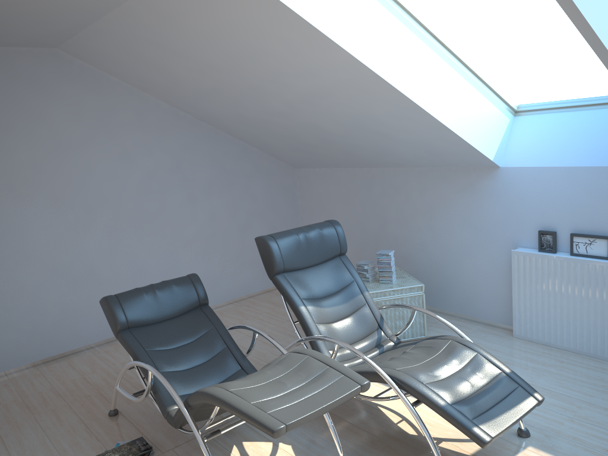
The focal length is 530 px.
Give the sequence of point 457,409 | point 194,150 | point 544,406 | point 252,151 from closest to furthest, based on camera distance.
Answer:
point 457,409 < point 544,406 < point 194,150 < point 252,151

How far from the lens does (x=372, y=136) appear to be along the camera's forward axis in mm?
4794

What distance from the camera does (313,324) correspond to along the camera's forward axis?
3630mm

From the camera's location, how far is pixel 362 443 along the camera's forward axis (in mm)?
3331

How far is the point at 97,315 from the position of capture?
5.38 metres

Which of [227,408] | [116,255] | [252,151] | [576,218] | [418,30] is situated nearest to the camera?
[227,408]

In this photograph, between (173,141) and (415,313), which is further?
(173,141)

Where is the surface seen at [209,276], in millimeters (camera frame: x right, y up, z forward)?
(-1103, -567, 6170)

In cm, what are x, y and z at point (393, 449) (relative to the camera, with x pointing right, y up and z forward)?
(55, -136, 324)

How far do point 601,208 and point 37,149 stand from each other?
4873mm

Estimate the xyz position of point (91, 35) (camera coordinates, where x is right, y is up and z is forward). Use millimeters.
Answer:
(-1754, 1592, 4350)

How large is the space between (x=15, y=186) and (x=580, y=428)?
490 cm

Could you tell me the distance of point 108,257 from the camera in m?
5.40

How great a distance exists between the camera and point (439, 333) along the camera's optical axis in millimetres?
4910

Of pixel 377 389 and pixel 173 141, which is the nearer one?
pixel 377 389

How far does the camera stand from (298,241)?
389 cm

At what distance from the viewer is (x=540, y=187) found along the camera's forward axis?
438 centimetres

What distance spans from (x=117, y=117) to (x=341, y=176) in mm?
2533

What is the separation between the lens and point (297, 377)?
2.80 metres

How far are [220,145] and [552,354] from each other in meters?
4.03

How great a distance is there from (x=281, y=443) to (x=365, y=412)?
0.64m

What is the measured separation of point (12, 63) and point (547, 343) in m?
5.28

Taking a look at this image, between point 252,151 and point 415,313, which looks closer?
point 415,313
